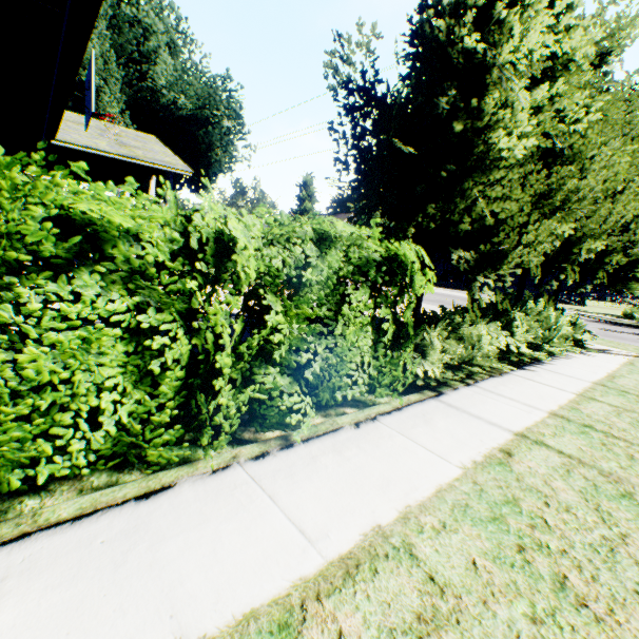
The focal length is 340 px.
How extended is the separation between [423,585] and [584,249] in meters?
7.28

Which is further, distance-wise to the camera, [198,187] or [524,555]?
[198,187]

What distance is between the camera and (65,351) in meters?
2.10

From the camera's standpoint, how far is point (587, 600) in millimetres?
2109

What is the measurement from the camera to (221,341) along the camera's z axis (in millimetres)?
2637

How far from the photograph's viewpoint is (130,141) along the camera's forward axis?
1352 centimetres

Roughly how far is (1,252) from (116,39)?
28.6 metres

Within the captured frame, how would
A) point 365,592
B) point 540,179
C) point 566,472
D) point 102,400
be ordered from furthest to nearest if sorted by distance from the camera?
1. point 540,179
2. point 566,472
3. point 102,400
4. point 365,592

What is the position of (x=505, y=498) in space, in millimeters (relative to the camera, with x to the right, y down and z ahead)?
(1593, 1531, 2957)

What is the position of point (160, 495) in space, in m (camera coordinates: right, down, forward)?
(-1.18, 1.30, 2.50)

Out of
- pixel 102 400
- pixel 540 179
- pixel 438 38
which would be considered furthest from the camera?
pixel 540 179

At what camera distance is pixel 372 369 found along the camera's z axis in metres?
4.10

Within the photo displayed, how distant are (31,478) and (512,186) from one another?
6.69 m

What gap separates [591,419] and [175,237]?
231 inches

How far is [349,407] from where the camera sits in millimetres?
4575

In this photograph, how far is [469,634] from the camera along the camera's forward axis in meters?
1.83

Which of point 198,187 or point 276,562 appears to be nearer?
point 276,562

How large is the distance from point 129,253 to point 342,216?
74.5 metres

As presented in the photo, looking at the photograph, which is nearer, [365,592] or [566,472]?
[365,592]

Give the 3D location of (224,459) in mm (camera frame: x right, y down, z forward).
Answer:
(-848, 1235, 2994)

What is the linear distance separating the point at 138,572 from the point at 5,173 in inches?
91.1

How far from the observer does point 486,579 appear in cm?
216

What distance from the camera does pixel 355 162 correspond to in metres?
4.65
